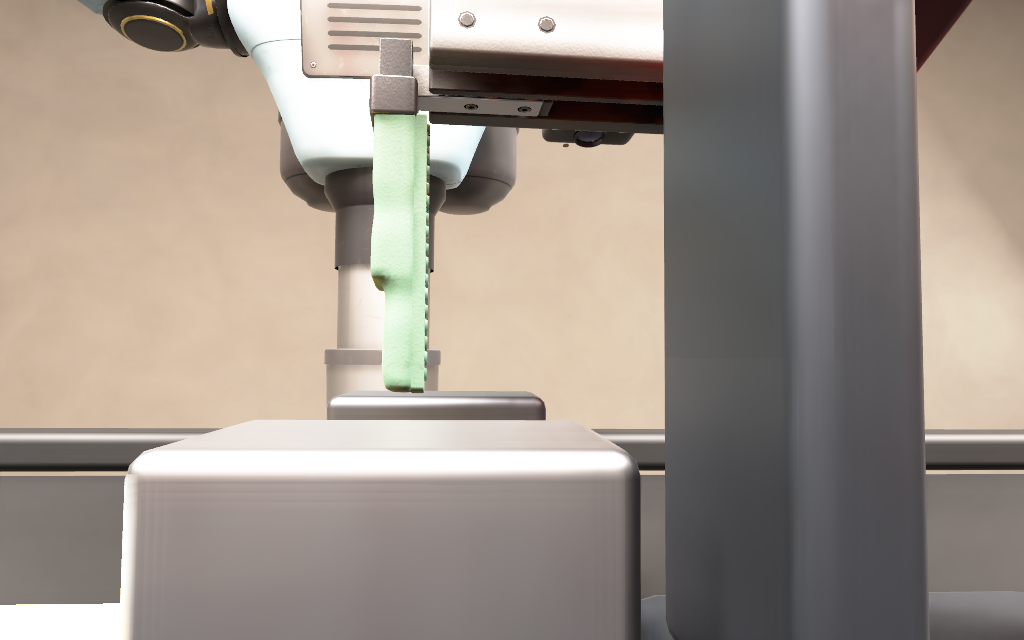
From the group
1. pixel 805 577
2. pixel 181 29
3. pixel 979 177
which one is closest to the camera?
pixel 805 577

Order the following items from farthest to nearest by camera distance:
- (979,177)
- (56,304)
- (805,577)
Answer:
(979,177), (56,304), (805,577)

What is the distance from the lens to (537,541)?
9.4 cm

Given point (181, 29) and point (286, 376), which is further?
point (286, 376)

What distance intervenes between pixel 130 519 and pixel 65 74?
3331 millimetres

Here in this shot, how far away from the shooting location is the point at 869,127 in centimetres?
7.9

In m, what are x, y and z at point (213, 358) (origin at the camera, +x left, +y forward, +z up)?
(1.161, 2.752, -0.150)

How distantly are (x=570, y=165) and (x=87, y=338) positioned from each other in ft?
6.581

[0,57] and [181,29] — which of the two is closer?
[181,29]

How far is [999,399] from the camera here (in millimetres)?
2916

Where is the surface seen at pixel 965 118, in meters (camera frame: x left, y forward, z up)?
(-1.905, 2.971, 0.846)

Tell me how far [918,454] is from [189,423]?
2.979 metres

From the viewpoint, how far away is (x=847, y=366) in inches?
3.04

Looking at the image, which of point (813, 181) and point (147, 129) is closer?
point (813, 181)

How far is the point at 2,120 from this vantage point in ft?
9.040

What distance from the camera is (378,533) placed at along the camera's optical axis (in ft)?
0.305

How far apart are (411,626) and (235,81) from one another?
121.69 inches

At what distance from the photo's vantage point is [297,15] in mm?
669

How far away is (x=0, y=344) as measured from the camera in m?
2.711

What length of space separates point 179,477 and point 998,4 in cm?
384.6

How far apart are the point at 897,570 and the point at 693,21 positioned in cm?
8.7

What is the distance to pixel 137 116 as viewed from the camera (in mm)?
2784

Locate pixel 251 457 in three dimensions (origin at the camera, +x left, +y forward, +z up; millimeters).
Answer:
(35, 94, -18)
